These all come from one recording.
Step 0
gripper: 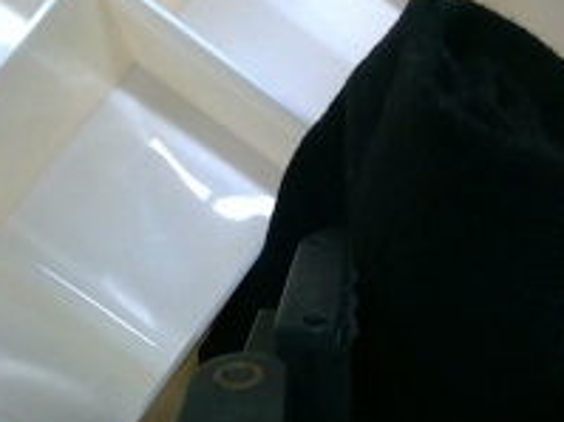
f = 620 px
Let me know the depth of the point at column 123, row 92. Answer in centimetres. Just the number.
16.7

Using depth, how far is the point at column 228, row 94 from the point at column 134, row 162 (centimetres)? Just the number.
3.9

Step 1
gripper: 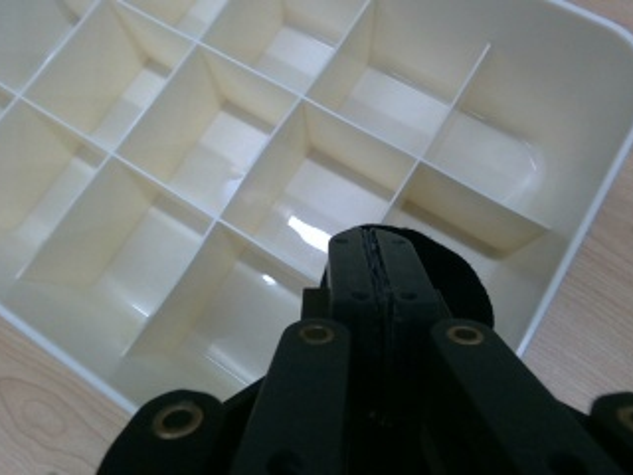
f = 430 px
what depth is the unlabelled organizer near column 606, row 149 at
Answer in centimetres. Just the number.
15.0

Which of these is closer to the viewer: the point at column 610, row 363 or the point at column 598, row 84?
point at column 598, row 84

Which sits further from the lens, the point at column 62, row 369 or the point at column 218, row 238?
point at column 62, row 369

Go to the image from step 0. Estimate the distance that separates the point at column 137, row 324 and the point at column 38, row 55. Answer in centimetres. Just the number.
6.7

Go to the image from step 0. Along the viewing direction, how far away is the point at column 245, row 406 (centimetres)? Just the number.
6.5

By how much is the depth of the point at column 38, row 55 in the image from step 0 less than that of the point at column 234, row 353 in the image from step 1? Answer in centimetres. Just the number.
8.1

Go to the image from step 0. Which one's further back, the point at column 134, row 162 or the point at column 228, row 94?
point at column 134, row 162

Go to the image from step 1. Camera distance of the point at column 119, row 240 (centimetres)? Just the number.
22.3

